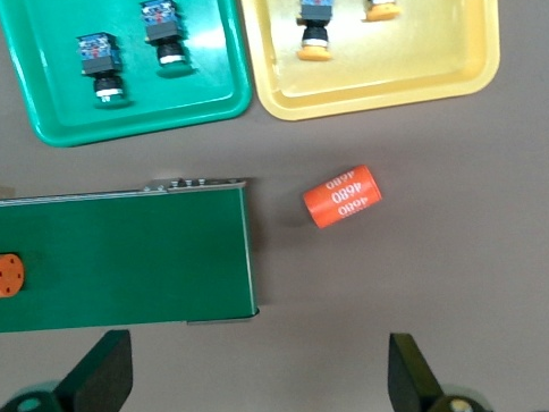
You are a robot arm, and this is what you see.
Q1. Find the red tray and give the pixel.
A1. No red tray in view, so I can't say.

